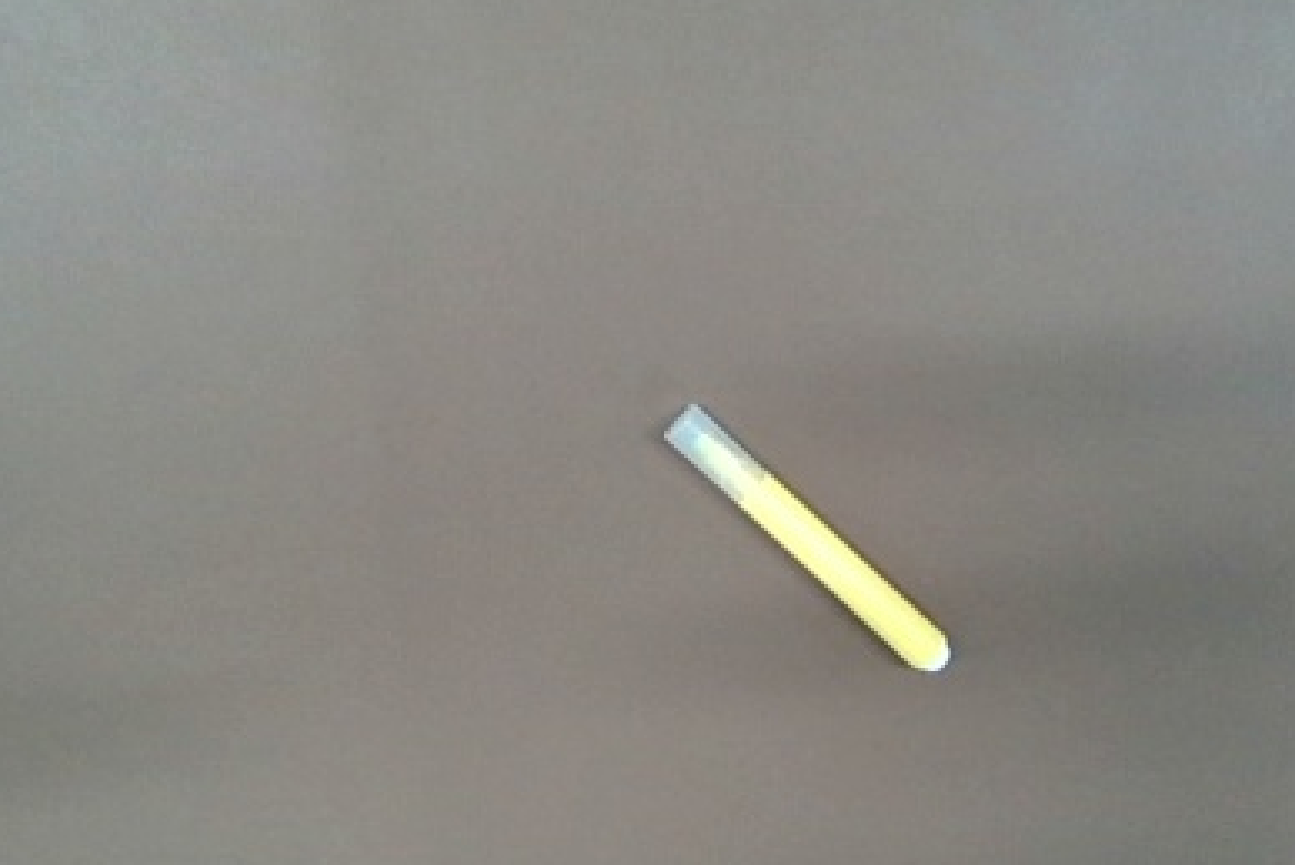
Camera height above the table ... 17.3in
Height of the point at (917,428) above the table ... 0.0in
